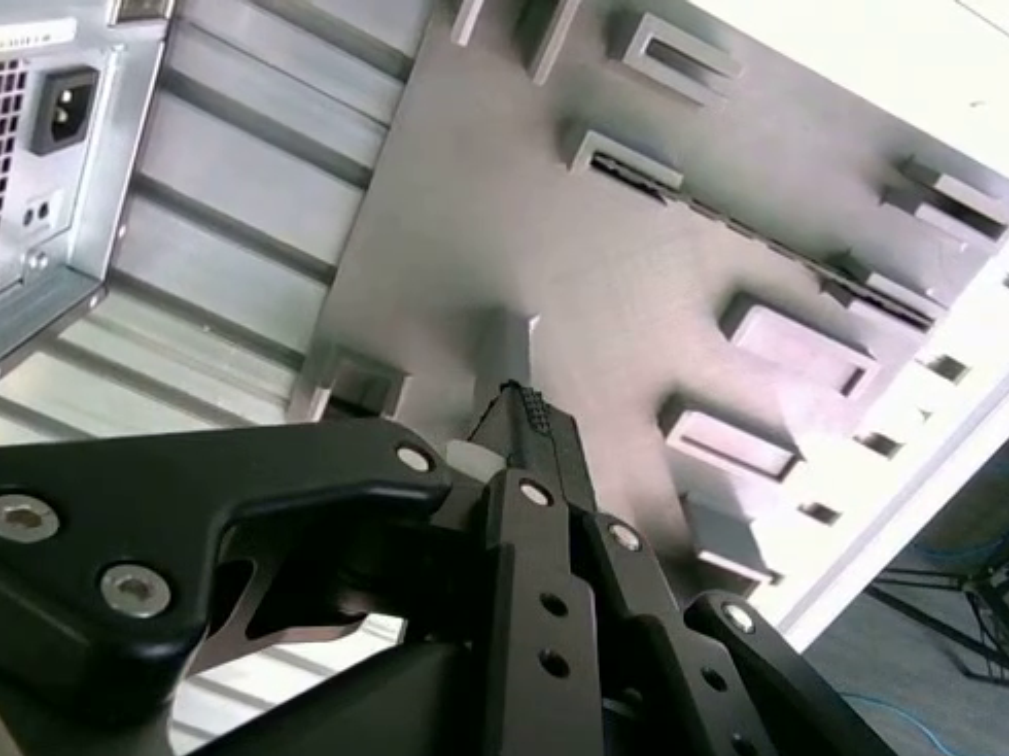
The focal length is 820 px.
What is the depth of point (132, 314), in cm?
32.9
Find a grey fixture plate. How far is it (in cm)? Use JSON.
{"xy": [476, 225], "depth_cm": 29.8}
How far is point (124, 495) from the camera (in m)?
0.085
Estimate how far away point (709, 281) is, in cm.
30.5
